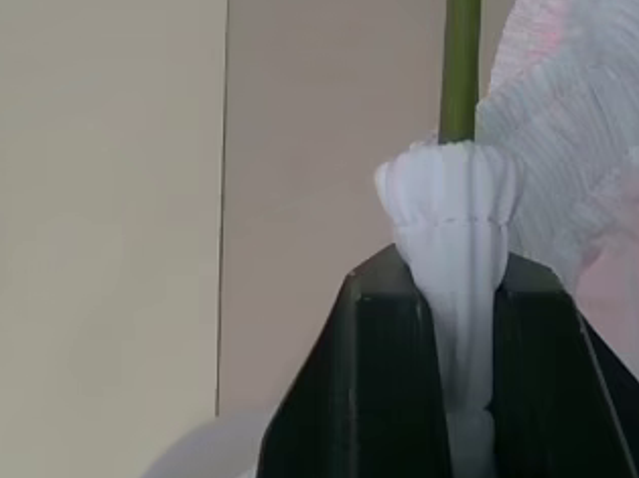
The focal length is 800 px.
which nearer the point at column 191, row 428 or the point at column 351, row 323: the point at column 351, row 323
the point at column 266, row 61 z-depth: 0.345 m
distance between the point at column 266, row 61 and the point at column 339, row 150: 0.062 m
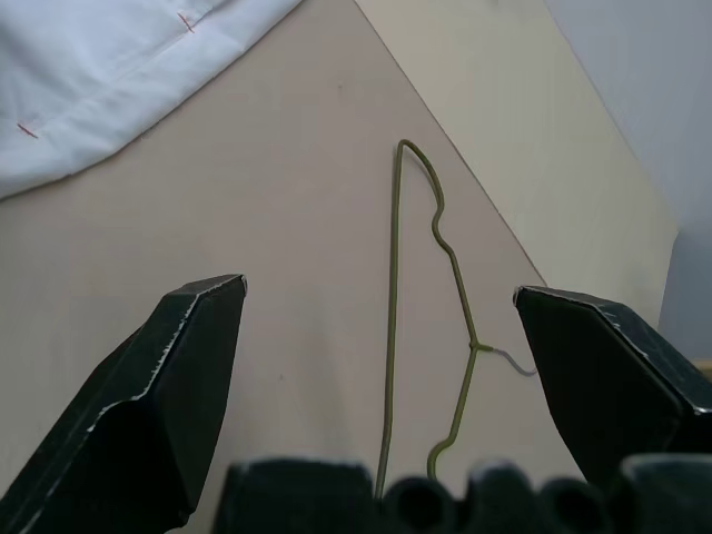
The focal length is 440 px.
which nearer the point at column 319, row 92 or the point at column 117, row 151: the point at column 117, row 151
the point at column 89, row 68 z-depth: 0.186 m
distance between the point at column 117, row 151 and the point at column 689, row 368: 0.210 m
